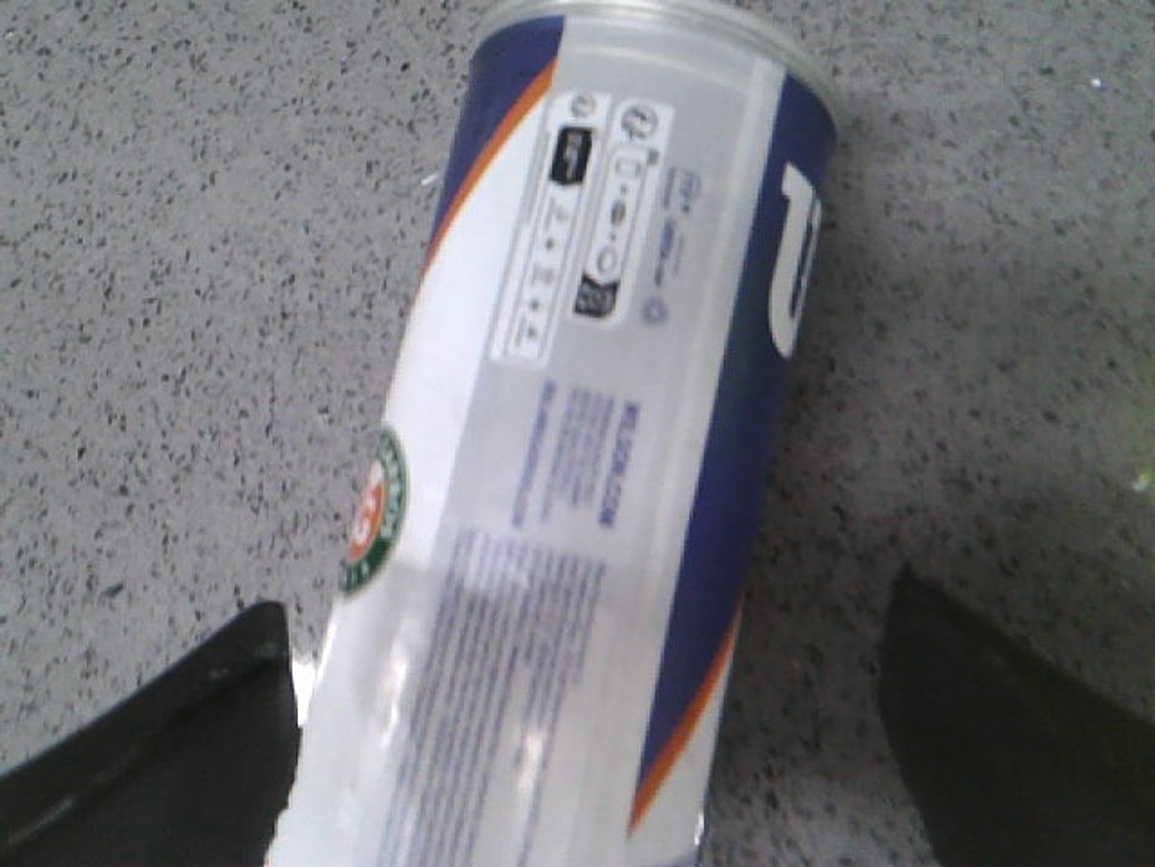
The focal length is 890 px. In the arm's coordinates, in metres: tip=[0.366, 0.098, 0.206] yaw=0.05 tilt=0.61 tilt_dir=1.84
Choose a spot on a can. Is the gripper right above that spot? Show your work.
Can: at (527, 654)
Where the gripper would land: (614, 651)
Offset right in the image ≈ -0.013 m
Offset up in the image ≈ 0.000 m
Image right, in the arm's axes = (cos(yaw), sin(yaw)) = (cos(0.05), sin(0.05)) = (0.999, 0.050)
Image up, in the arm's axes = (-sin(yaw), cos(yaw)) = (-0.050, 0.999)
Move = offset right · image right + offset up · image up = -0.013 · (0.999, 0.050) + 0.000 · (-0.050, 0.999) = (-0.013, -0.001) m
New position = tip + move = (0.366, 0.098) + (-0.013, -0.001) = (0.353, 0.097) m
Distance to move = √((-0.013)² + (-0.001)²) = 0.013 m
Lined up (within 0.02 m)? 0.013 < 0.02, so yes
